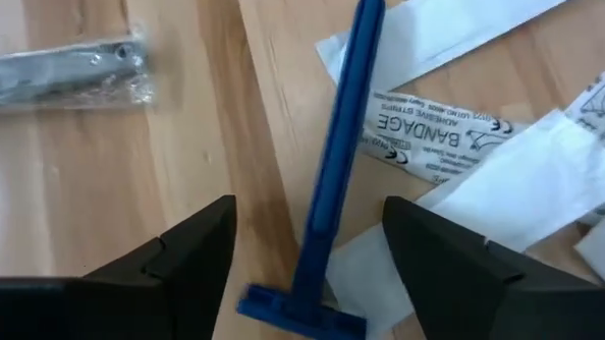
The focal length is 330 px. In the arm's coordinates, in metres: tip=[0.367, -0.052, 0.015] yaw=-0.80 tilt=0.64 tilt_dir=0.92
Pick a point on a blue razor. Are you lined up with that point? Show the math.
Blue razor: pixel (333, 177)
Spot straight below the gripper: (313, 217)
Offset right in the image ≈ 0.006 m
Offset up in the image ≈ 0.011 m
Image right, in the arm's axes = (cos(yaw), sin(yaw)) = (cos(-0.80), sin(-0.80)) = (0.697, -0.717)
Image up, in the arm's axes = (-sin(yaw), cos(yaw)) = (0.717, 0.697)
Move = offset right × image right + offset up × image up = 0.006 × (0.697, -0.717) + 0.011 × (0.717, 0.697) = (0.012, 0.003) m
New position = tip + move = (0.367, -0.052) + (0.012, 0.003) = (0.379, -0.049) m
Distance to move = √(0.012² + 0.003²) = 0.012 m
Lined up (within 0.02 m)? 0.012 < 0.02, so yes
